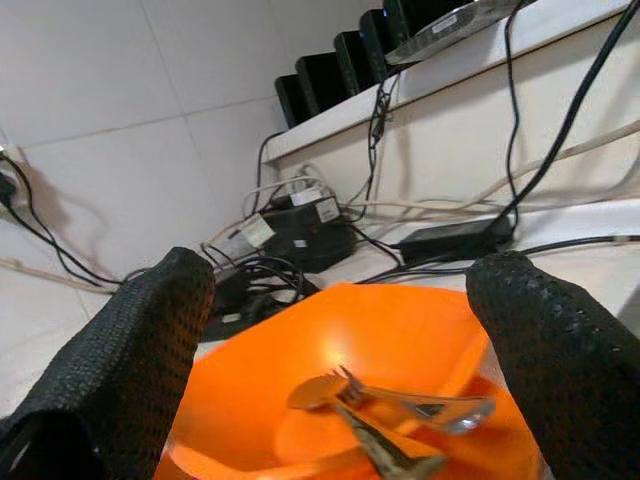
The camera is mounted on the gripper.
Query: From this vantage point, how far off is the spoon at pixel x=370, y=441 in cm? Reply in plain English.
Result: 14.9 centimeters from the camera.
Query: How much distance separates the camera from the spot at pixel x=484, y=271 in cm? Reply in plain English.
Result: I'd say 9.2 centimeters.
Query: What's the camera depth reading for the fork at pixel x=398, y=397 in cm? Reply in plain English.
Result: The depth is 18.4 centimeters.
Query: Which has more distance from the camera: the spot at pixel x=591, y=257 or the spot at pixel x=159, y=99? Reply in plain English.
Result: It would be the spot at pixel x=159, y=99.
